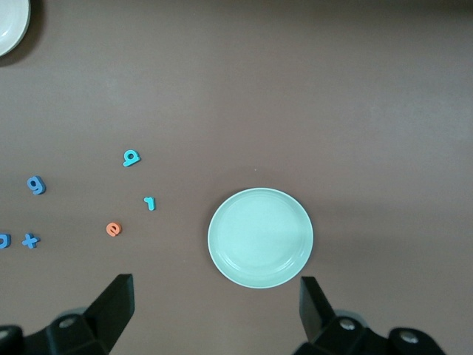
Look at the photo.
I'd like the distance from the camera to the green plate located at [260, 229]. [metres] approximately 0.556m
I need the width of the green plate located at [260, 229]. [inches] approximately 7.8in
